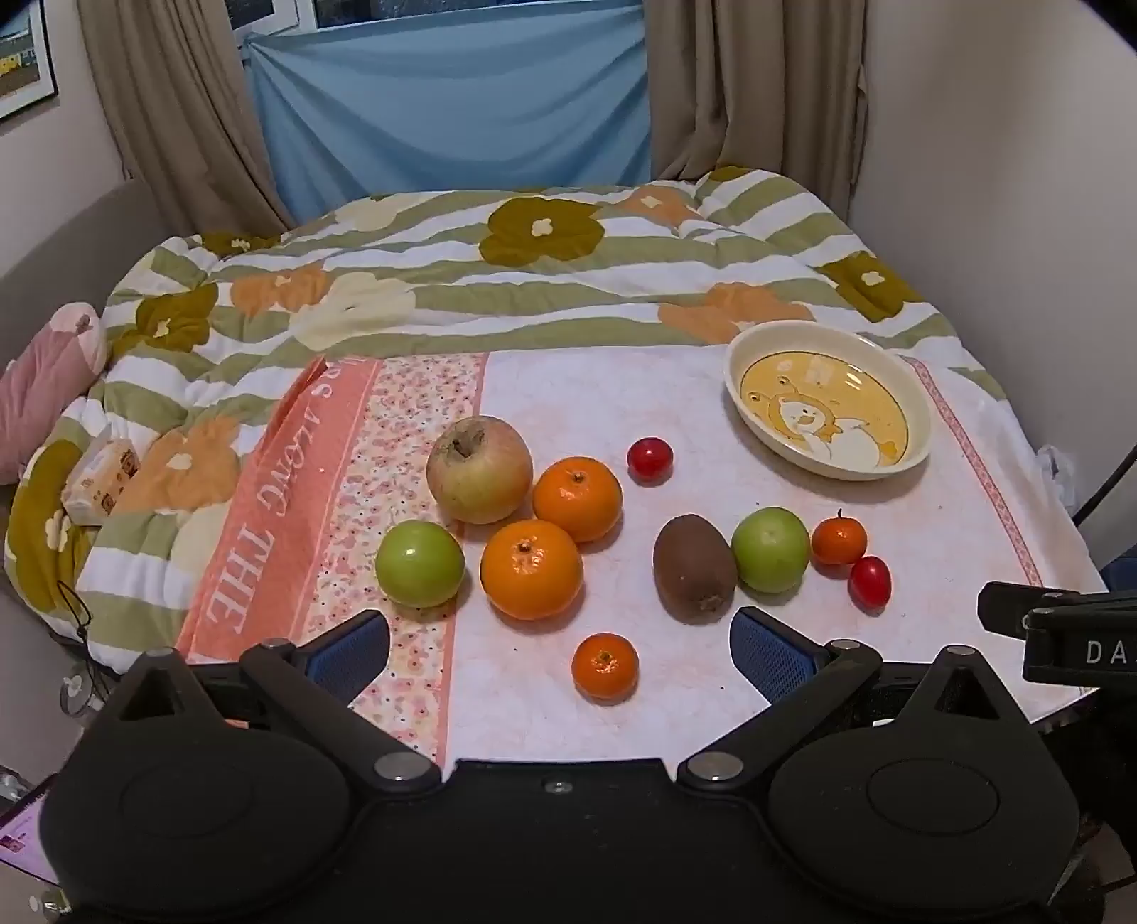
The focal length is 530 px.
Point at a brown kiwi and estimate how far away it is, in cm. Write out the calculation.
Position in the image: (693, 559)
Edge pixels: (677, 517), (710, 617)
Size in the image = sqrt((710 - 677)**2 + (617 - 517)**2) = 105 px
Physical size ~ 6.7 cm
Depth = focal length * physical size / size in the image = 530 * 6.7 / 105 = 33.8 cm
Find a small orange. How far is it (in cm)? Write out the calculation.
Position in the image: (578, 495)
Edge pixels: (544, 473), (617, 520)
Size in the image = sqrt((617 - 544)**2 + (520 - 473)**2) = 87 px
Physical size ~ 5.8 cm
Depth = focal length * physical size / size in the image = 530 * 5.8 / 87 = 35.3 cm
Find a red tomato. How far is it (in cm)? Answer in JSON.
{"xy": [870, 582], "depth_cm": 30.4}
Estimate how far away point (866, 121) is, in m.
1.046
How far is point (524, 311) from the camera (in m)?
0.887
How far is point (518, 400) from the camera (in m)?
0.465
